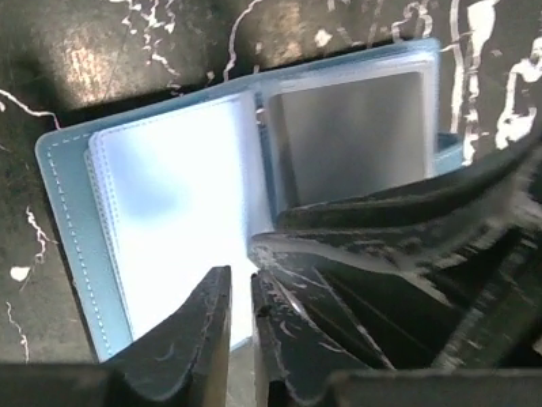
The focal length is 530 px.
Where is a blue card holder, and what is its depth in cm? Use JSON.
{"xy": [74, 219], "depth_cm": 17.6}
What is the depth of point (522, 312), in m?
0.11
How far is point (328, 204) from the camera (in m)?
0.19
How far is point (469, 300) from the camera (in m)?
0.12
